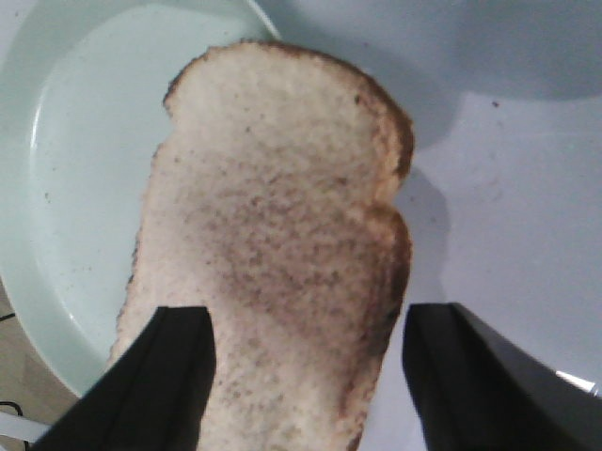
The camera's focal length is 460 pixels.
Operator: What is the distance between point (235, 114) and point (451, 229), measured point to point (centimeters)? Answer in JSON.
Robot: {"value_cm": 7.8}
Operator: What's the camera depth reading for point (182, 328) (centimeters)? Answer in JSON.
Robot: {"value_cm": 10.6}
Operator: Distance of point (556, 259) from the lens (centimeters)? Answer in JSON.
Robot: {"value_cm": 13.7}
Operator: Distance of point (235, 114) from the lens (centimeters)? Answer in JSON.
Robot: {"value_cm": 14.2}
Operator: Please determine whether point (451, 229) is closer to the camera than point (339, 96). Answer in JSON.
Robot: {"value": false}
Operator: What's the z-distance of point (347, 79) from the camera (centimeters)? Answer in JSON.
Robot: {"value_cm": 12.0}
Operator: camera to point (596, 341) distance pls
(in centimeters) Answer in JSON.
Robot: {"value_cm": 13.4}
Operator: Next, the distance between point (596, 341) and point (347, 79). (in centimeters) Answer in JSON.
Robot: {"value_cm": 10.3}
